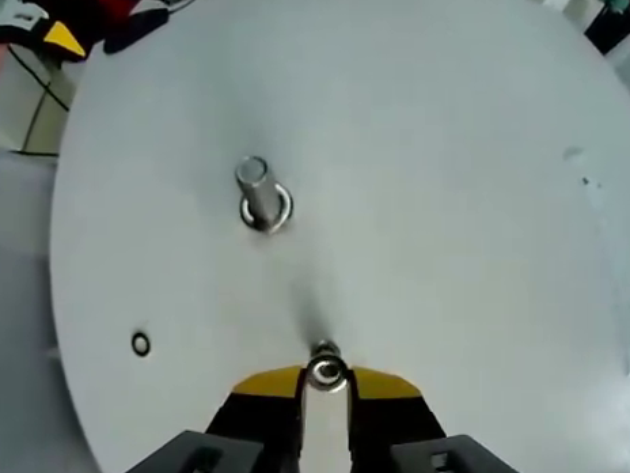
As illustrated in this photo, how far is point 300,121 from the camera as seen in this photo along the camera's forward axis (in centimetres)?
23.2

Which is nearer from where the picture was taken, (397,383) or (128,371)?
(397,383)

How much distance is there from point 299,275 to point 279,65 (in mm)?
209

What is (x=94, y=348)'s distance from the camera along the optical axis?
175 millimetres

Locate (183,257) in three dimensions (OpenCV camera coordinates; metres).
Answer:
(-0.097, 0.015, 0.198)

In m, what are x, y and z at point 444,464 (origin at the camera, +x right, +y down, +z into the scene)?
(0.032, 0.055, 0.048)

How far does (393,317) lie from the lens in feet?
0.611

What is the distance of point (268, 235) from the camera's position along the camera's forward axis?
0.203 metres

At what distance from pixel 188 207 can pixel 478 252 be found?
229 millimetres

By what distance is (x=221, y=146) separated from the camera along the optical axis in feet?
0.739

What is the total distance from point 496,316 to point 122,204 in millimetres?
321

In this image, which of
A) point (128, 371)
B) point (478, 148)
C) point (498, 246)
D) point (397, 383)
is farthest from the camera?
point (478, 148)

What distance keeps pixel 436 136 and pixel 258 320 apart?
0.210 metres

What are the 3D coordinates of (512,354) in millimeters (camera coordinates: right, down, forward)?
(156, 92, 175)

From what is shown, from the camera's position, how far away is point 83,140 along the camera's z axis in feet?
0.772

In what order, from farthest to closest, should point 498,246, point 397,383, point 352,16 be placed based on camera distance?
1. point 352,16
2. point 498,246
3. point 397,383

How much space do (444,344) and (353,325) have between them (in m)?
0.068

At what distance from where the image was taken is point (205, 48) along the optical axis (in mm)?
268

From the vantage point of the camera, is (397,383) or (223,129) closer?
(397,383)

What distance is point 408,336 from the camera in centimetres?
18.2

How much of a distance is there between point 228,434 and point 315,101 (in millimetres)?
249

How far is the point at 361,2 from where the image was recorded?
299mm
